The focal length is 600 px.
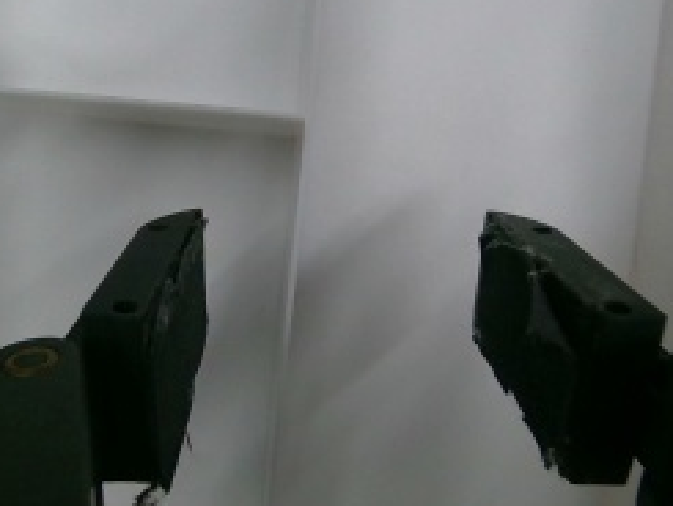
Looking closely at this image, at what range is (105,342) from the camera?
70mm

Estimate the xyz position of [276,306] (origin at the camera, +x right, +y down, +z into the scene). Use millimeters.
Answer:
(-14, 12, 136)

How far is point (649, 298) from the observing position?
142mm

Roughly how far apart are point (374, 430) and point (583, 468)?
69 millimetres

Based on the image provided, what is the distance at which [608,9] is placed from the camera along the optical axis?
139mm

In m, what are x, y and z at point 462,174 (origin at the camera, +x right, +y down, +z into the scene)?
(0.029, -0.018, 0.139)

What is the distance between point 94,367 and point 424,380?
0.294 feet

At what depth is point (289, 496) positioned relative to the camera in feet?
0.465

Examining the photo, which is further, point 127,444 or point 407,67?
point 407,67

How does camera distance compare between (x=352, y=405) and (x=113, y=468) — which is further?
(x=352, y=405)

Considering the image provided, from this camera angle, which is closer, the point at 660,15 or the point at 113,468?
the point at 113,468

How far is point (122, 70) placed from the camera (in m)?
0.126

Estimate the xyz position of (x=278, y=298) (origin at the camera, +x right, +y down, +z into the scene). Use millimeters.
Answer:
(-13, 10, 136)

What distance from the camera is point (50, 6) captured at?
0.123m

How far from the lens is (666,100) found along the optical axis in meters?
0.138

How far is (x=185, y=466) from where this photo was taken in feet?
0.451

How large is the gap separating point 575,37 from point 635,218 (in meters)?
0.045

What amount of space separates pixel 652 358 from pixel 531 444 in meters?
0.082

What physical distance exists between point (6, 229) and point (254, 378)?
0.064 m

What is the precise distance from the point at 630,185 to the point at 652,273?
2.1 cm

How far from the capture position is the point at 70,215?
12.8cm
